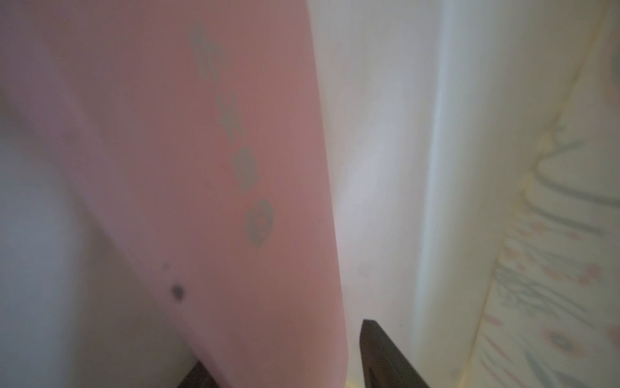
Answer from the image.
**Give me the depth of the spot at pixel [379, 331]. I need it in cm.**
Roughly 8.2 cm from the viewpoint.

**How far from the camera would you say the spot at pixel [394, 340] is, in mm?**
I'd say 228 mm.

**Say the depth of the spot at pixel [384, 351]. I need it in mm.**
The depth is 73 mm.

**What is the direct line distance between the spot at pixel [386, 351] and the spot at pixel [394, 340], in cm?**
roughly 19.1 cm

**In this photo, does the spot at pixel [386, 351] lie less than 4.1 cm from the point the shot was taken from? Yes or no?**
No

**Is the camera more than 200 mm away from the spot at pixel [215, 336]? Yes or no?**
No

